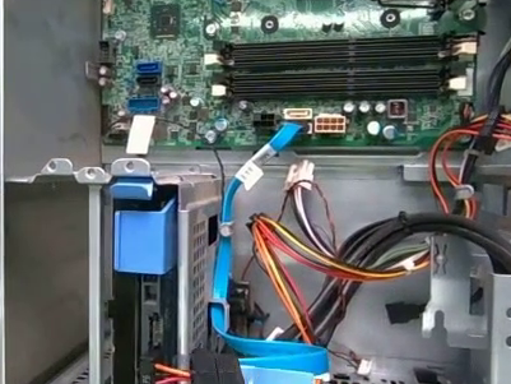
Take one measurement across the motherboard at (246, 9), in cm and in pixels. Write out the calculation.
Real span ~ 24.2 cm
Edge pixels: (103, 9), (481, 9)
Span in pixels = 481 - 103 = 378 px
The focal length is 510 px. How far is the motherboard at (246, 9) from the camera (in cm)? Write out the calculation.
Depth = focal length * real span / span in pixels = 510 * 24.2 / 378 = 32.7 cm
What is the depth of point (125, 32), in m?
0.358
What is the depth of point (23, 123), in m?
0.279
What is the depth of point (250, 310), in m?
0.328
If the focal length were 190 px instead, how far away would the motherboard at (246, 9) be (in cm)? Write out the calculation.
Depth = focal length * real span / span in pixels = 190 * 24.2 / 378 = 12.2 cm
